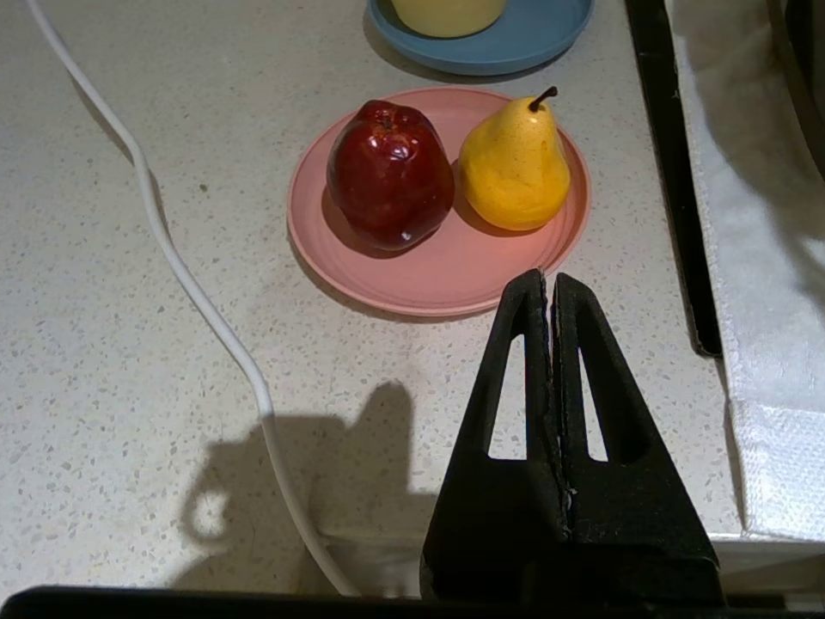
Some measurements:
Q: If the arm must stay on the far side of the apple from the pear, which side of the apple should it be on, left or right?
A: left
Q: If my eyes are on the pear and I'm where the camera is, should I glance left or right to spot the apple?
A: left
